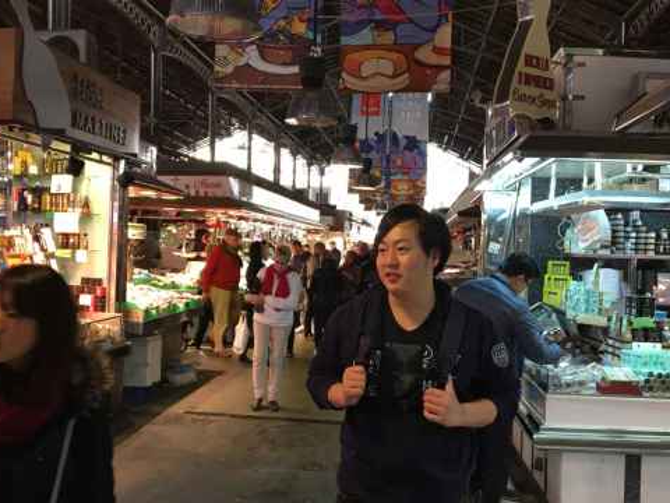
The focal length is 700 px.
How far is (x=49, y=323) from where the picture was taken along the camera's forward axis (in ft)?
6.13

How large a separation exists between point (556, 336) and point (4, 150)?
453 cm

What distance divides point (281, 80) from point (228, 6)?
2935 mm

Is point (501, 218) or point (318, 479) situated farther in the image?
point (501, 218)

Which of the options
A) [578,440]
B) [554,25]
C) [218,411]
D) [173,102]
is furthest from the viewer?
[173,102]

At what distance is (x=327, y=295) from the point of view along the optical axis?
33.1ft

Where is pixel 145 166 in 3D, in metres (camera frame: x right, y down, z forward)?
(-2.01, -0.90, 7.39)

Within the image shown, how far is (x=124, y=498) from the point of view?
4640mm

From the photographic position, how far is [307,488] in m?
4.93

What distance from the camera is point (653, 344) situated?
17.0 ft

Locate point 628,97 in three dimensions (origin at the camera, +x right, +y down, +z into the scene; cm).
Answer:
(213, -112, 503)

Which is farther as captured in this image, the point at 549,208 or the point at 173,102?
the point at 173,102

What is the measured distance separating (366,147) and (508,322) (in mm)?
9607

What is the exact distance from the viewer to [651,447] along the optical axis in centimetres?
420

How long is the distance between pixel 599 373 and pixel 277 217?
10191 mm

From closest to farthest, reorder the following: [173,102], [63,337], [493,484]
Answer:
[63,337]
[493,484]
[173,102]

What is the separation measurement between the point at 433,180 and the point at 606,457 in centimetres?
2291

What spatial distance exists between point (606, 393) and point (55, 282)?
3614mm

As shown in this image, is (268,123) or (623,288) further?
(268,123)

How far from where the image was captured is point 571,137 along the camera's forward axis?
163 inches

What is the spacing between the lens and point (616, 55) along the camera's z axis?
5.02m

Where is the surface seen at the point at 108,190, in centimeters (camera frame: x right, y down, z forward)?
(-217, -58, 666)

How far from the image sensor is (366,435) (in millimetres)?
2117
